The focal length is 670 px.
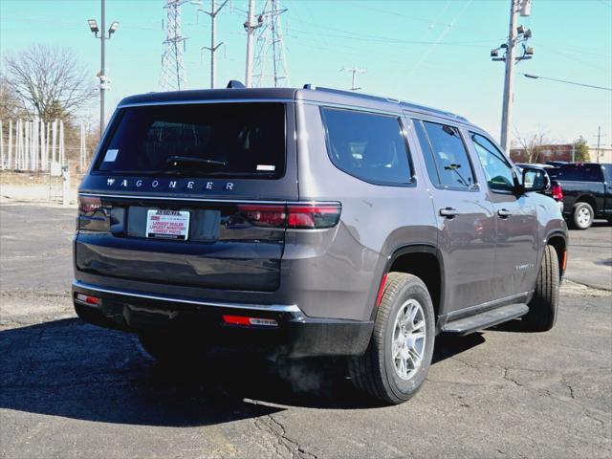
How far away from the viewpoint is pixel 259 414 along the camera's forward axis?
411 cm

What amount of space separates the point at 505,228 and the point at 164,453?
3.31 metres

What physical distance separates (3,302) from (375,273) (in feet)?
16.3

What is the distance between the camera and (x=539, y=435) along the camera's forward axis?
390cm

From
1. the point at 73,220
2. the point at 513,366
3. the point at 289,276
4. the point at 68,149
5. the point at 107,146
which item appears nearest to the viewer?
the point at 289,276

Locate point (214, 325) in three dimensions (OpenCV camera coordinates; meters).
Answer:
(-0.50, 0.53, 3.70)

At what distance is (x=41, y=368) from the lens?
4.91 meters

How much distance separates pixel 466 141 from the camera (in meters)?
5.41

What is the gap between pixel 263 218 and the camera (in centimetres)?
362

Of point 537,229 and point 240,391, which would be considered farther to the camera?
point 537,229

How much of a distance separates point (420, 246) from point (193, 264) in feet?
4.87

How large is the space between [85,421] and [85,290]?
2.62 feet

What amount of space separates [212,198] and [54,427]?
5.21ft

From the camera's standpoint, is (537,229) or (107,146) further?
(537,229)

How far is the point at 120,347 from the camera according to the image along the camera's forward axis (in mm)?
5574

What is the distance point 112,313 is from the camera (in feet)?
13.4

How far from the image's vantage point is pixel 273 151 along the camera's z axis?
3762 millimetres

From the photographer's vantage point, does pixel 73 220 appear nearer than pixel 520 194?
No

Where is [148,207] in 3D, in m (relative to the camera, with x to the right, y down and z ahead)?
(-0.93, -0.13, 3.98)

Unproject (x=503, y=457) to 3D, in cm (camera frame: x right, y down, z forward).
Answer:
(105, 121, 358)

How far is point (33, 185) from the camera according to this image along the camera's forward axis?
37250 mm

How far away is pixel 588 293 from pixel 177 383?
6.30 meters

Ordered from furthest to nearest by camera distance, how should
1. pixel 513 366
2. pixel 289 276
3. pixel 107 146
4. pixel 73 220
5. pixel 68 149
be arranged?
1. pixel 68 149
2. pixel 73 220
3. pixel 513 366
4. pixel 107 146
5. pixel 289 276
